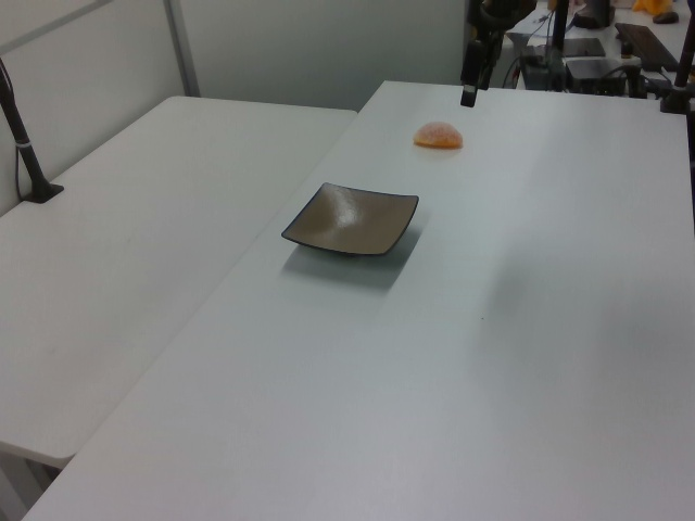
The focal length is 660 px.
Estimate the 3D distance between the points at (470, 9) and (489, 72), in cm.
13.1
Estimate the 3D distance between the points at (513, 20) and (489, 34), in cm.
4.1
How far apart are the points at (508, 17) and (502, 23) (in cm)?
1.2
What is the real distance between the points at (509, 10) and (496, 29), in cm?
3.2
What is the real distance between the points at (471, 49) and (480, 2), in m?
0.07
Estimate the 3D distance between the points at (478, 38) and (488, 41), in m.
0.02
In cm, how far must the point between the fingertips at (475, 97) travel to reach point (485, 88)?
4.4
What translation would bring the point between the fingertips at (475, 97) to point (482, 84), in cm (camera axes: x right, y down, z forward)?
1.8, -2.9, 2.9
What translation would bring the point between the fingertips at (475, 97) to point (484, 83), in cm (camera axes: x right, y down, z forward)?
2.1, -3.0, 2.7
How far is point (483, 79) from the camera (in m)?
1.10
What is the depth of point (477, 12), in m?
0.98
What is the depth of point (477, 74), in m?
0.98
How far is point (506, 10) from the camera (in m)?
0.97
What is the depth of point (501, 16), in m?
0.97
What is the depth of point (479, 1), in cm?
97.0
